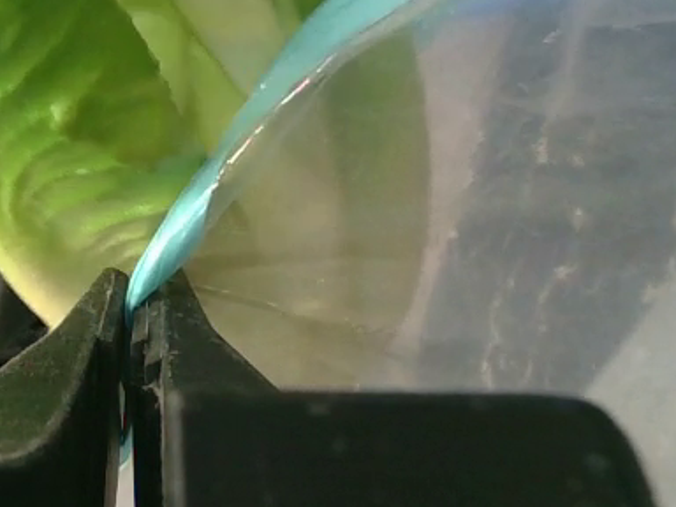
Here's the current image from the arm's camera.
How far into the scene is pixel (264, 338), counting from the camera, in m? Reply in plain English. It's 0.157 meters away.
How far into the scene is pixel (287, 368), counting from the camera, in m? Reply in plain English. It's 0.159 meters away.
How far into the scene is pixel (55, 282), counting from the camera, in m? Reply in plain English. It's 0.154 meters away.
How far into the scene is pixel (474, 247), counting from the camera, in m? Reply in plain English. It's 0.319 meters away.
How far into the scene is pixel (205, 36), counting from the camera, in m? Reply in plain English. It's 0.145 meters away.
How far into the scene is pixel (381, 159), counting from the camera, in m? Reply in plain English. It's 0.162 meters away.
